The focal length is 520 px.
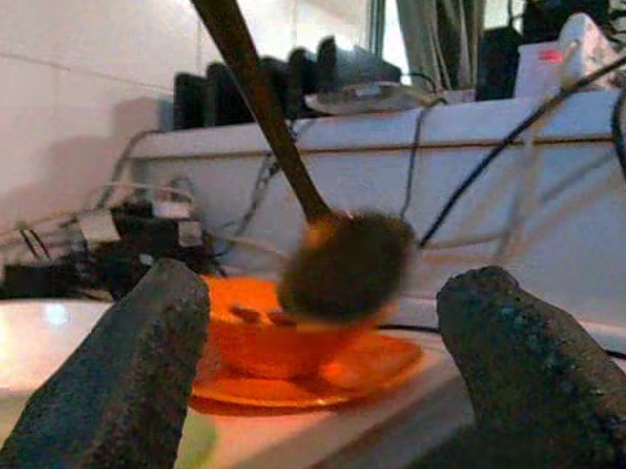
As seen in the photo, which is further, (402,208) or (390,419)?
(402,208)

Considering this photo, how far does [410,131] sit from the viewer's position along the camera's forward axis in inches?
21.33

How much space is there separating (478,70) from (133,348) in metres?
0.573

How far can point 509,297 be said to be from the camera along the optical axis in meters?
0.087

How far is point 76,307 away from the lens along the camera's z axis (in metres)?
0.334

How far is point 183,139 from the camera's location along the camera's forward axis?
79.3cm

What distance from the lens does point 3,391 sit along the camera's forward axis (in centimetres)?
19.5

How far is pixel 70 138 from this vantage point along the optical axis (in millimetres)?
805

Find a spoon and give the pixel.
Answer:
[283, 148]

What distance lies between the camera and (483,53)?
564 millimetres

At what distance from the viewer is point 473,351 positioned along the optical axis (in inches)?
3.60

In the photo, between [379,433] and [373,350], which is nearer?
[379,433]

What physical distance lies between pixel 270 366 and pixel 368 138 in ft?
0.974

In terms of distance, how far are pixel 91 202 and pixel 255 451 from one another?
25.57 inches

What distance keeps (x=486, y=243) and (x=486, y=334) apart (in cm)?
44.2

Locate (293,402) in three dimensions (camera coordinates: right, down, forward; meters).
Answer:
(-0.013, 0.116, 0.350)

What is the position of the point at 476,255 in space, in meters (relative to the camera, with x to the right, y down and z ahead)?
(0.161, 0.021, 0.513)

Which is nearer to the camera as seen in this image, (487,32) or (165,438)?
(165,438)
